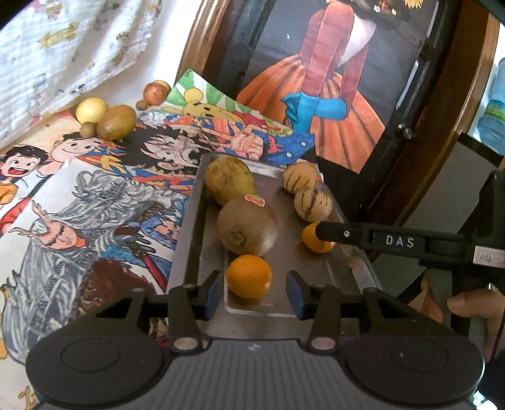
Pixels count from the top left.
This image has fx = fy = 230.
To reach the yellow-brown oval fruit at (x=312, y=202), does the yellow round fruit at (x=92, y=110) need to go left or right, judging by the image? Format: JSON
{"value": "right"}
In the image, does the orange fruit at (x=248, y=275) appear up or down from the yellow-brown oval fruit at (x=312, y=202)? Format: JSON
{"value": "down"}
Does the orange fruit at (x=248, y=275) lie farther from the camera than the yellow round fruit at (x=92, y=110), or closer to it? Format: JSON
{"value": "closer"}
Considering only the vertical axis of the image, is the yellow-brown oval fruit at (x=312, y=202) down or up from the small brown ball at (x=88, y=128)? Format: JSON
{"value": "down"}
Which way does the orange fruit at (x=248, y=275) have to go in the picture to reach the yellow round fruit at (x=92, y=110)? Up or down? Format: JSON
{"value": "up"}
